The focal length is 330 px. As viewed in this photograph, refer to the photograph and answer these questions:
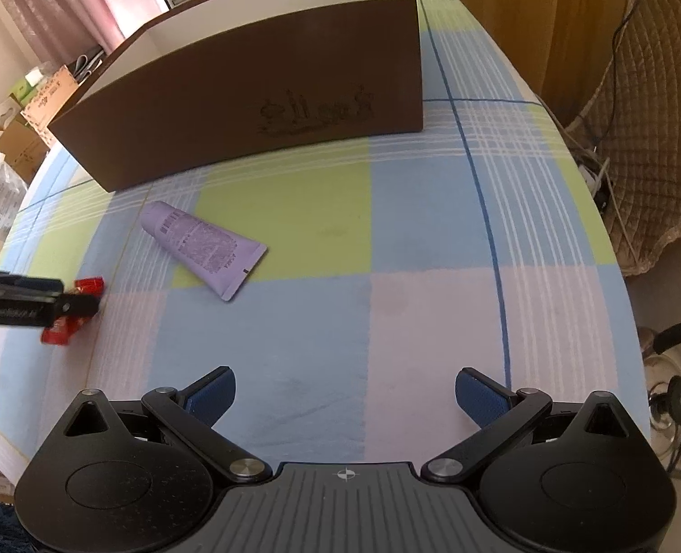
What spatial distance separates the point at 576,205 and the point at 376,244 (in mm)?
145

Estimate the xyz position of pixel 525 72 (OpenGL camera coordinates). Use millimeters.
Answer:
(439, 494, -608)

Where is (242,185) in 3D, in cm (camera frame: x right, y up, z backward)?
(-7.9, 7.3, -25.7)

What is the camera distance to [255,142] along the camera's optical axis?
259mm

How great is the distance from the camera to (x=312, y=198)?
0.763 ft

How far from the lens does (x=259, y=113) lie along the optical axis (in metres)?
0.232

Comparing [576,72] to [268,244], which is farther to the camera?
[576,72]

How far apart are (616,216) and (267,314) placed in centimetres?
68.8

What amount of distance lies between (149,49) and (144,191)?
244mm

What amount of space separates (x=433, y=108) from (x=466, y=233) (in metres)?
0.132

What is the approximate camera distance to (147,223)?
0.228 meters

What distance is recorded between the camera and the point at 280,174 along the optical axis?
0.829 ft

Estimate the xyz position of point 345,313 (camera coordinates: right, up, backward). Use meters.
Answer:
(0.003, -0.020, -0.187)

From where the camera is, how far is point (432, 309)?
0.582 ft

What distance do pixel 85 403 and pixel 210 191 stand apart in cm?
22.6

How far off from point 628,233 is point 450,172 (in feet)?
1.843

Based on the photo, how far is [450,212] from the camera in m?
0.205

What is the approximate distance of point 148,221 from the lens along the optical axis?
22.7 centimetres

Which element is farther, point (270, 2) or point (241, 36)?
point (270, 2)

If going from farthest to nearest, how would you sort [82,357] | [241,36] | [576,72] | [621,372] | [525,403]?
[576,72], [82,357], [241,36], [621,372], [525,403]

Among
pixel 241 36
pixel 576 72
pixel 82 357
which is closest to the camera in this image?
pixel 241 36

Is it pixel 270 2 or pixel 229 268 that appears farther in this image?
pixel 270 2

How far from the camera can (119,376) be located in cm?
19.7
